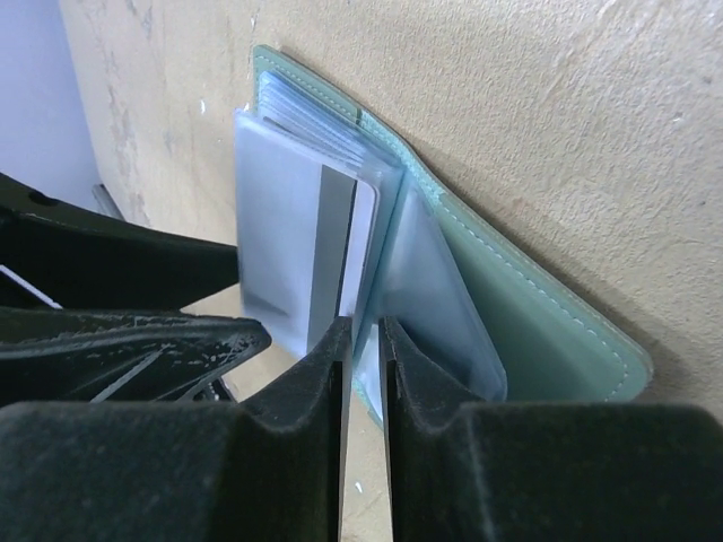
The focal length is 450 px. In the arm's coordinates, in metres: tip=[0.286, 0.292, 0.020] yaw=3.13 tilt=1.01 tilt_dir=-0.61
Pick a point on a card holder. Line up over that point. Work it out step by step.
Card holder: pixel (563, 352)
Going straight down, the gripper lands at: (383, 317)
Gap right in the picture ≈ 0.066 m
Gap up in the picture ≈ 0.019 m (as if seen from straight overhead; perspective puts the point's pixel below the landing spot)
Picture right, in the arm's axes = (cos(yaw), sin(yaw)) = (cos(3.13), sin(3.13)) = (-1.000, 0.012)
Picture up, in the arm's axes = (-sin(yaw), cos(yaw)) = (-0.012, -1.000)
Move = gap right · picture right + gap up · picture up = 0.066 · (-1.000, 0.012) + 0.019 · (-0.012, -1.000) = (-0.066, -0.018) m
Goal = tip + move = (0.286, 0.292) + (-0.066, -0.018) = (0.220, 0.274) m
Distance to move = √((-0.066)² + (-0.018)²) = 0.068 m
Lined up before the move (within 0.02 m)? 0.068 ≥ 0.02, so no
